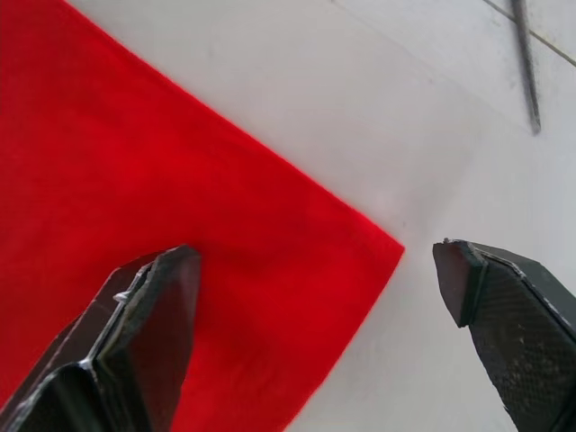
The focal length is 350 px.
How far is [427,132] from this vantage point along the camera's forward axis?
118 mm

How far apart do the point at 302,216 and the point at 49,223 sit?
0.227ft

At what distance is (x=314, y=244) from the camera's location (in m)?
0.106

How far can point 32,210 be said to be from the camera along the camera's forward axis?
0.298 feet

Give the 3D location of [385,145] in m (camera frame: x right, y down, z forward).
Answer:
(0.032, -0.023, 0.115)

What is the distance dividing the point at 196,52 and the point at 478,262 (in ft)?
0.320

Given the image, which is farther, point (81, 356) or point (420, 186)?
point (420, 186)

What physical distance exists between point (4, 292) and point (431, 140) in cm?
13.3

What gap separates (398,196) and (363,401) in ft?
0.207

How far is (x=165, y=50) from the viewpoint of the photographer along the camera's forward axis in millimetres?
105

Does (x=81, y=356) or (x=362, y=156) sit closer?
(x=81, y=356)

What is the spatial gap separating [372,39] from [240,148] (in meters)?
0.060

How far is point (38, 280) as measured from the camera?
3.61 inches

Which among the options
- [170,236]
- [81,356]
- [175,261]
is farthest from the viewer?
[170,236]

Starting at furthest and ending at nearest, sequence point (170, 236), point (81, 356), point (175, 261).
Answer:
point (170, 236)
point (175, 261)
point (81, 356)

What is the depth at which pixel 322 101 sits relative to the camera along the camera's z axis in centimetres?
11.3

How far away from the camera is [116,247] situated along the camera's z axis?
9.7 cm

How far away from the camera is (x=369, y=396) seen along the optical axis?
102mm

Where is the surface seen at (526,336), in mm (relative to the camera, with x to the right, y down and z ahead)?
(45, 23, 65)

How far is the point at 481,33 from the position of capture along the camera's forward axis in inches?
4.90

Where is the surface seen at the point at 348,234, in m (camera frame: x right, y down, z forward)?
(0.019, 0.006, 0.108)

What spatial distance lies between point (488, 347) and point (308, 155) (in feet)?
0.229
